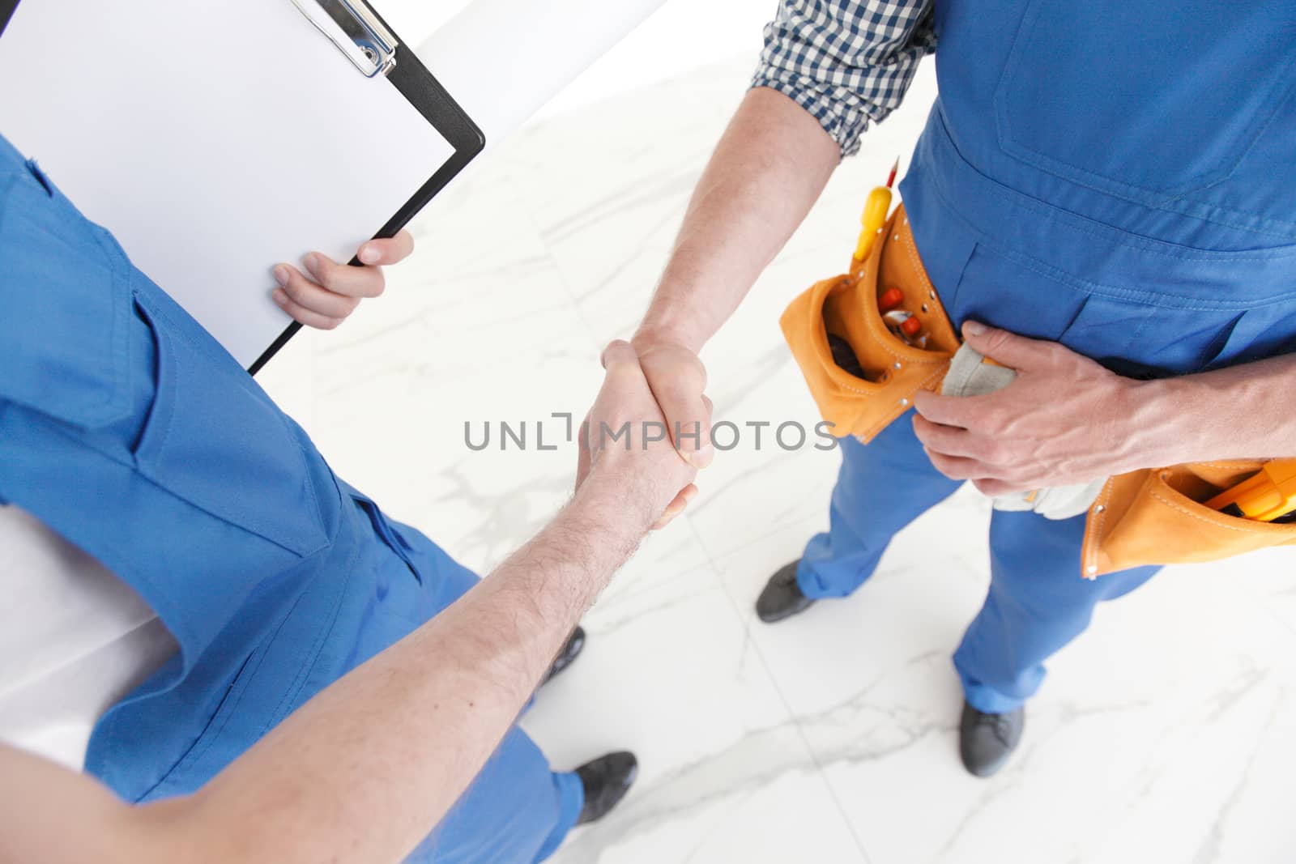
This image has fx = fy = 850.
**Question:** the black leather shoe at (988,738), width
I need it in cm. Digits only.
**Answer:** 11.1

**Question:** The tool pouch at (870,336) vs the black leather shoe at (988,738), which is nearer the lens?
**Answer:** tool pouch

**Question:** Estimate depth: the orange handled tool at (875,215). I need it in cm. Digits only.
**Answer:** 86.2

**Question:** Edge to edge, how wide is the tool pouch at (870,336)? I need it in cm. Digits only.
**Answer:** 23.9

